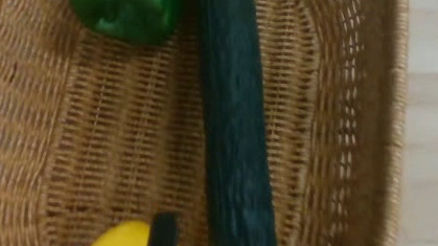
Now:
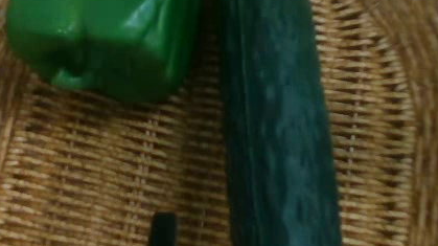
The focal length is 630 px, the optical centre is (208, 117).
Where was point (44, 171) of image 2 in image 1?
[89, 89]
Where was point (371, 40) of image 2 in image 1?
[293, 2]
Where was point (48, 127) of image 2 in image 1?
[91, 63]
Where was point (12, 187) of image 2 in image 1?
[69, 99]
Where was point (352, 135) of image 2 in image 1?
[282, 60]
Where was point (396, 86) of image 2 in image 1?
[309, 29]
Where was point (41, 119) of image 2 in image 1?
[86, 58]
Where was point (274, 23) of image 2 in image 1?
out of view
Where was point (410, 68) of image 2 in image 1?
[317, 18]
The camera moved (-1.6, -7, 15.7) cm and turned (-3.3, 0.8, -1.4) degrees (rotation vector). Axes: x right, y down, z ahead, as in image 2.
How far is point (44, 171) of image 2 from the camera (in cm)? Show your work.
Same point in image 1: (89, 89)
Lens distortion: small
Without the rotation = (89, 89) rotated by (3.3, -0.8, 1.4) degrees = (80, 49)
Parallax in y = 49 - 171 = -122 px
Pixels from centre = 49 - 117 = -68 px
Depth = (focal length · move down - pixels from centre · move ahead) / parallax = (630 · (-7) - (-68) · 15.7) / (-122) = (-4410 - (-1067.6)) / (-122) = -3342.4 / (-122) = 27.4 cm
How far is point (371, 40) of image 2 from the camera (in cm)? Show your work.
Same point in image 1: (293, 2)
Lens distortion: small
Without the rotation = (293, 2) rotated by (3.3, -0.8, 1.4) degrees = (288, -34)
Parallax in x = 288 - 371 = -83 px
Pixels from centre = 288 - 208 = 80 px
Depth = (focal length · move right - pixels from centre · move ahead) / parallax = (630 · (-1.6) - 80 · 15.7) / (-83) = (-1008 - 1256) / (-83) = -2264 / (-83) = 27.3 cm
